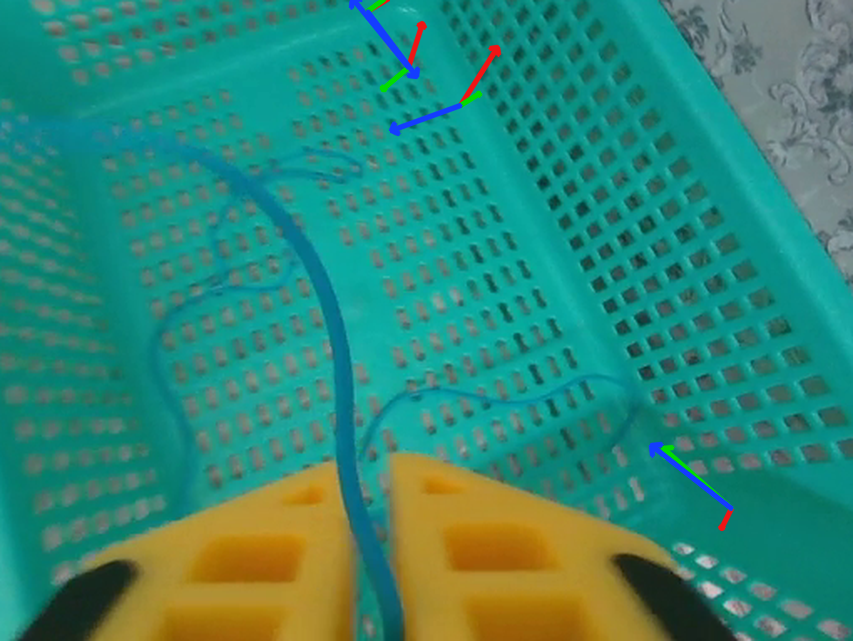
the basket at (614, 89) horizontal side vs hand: Right.
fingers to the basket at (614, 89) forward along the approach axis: 18 centimeters.
